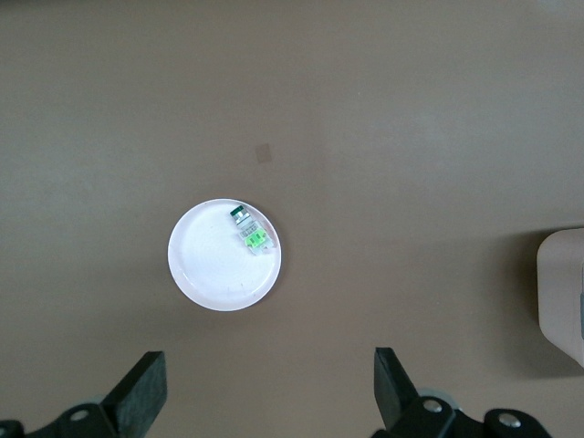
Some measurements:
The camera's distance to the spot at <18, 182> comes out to 58.1 cm.
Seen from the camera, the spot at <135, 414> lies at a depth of 12.1 cm.
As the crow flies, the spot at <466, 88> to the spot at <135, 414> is 61.8 cm.
